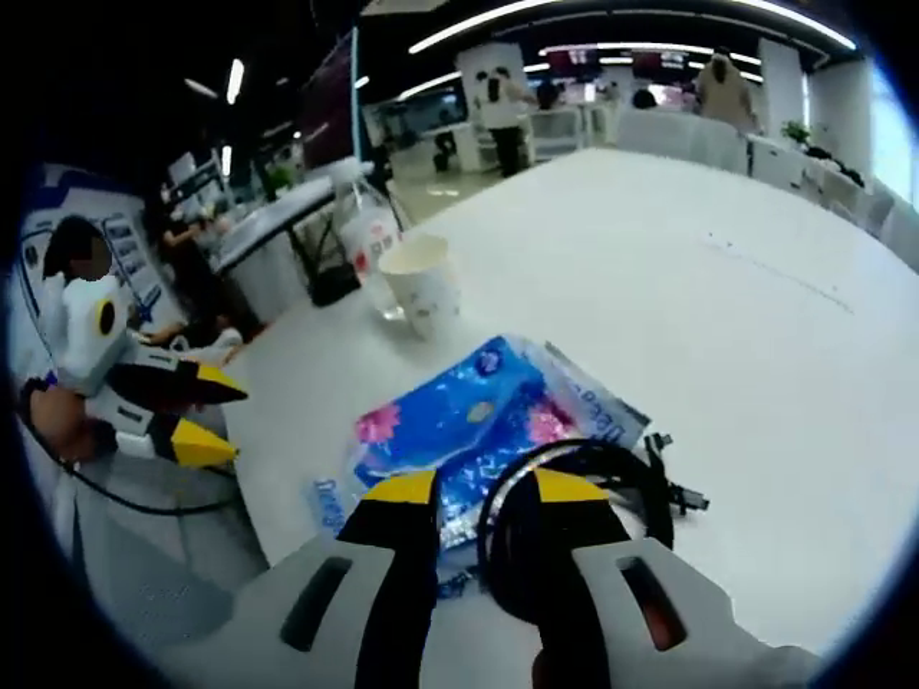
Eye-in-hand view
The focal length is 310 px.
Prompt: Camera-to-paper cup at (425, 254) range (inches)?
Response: It's about 10.4 inches away.

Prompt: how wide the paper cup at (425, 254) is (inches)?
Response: 2.1 inches wide.

